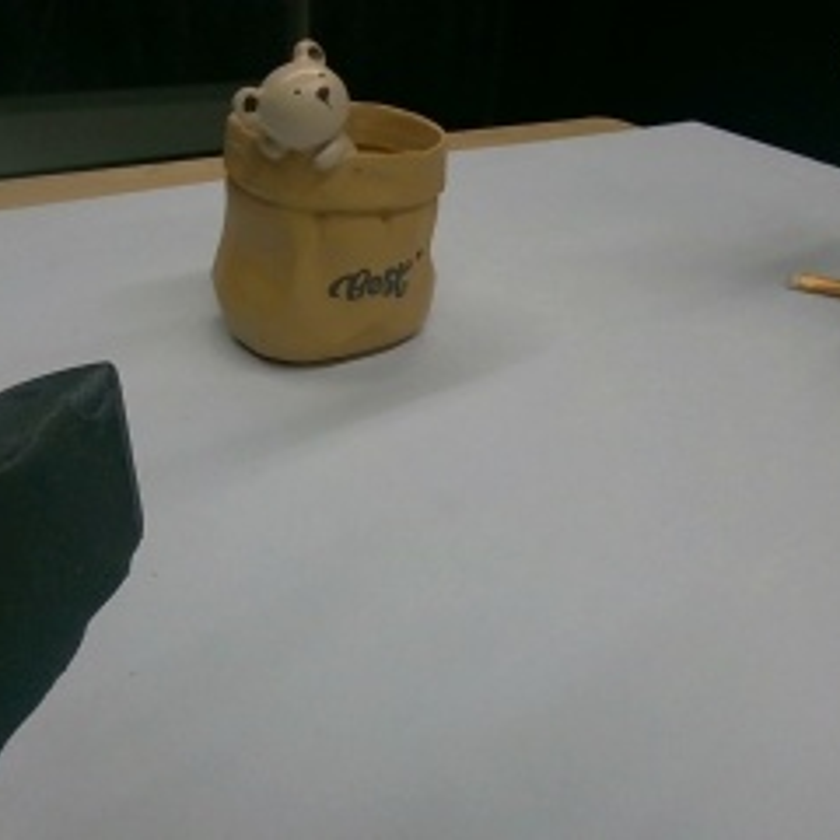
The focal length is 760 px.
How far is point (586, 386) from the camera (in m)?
0.294
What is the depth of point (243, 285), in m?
0.270
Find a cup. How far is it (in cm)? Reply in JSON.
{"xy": [327, 246], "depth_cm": 25.6}
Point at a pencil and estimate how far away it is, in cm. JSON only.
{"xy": [831, 285], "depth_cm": 39.4}
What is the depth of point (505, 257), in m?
0.392
